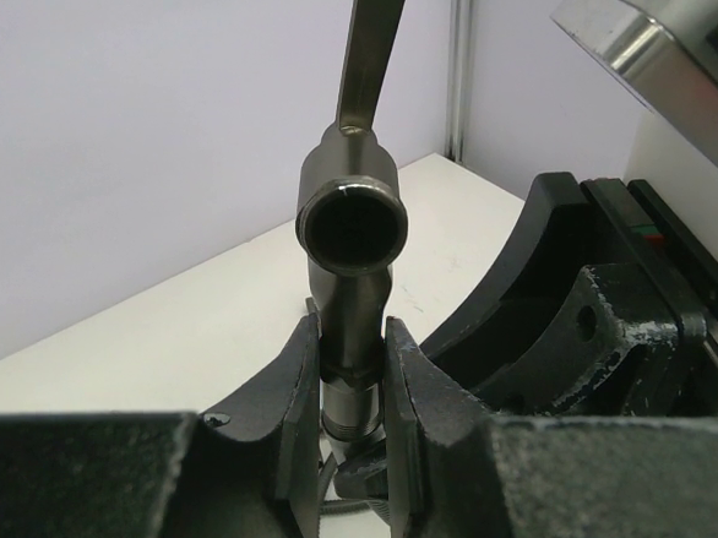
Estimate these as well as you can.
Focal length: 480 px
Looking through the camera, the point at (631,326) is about 10 cm away.
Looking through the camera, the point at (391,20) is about 10 cm away.
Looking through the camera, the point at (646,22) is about 8 cm away.
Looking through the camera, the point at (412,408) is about 8 cm away.
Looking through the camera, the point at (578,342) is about 11 cm away.
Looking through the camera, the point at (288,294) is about 68 cm away.
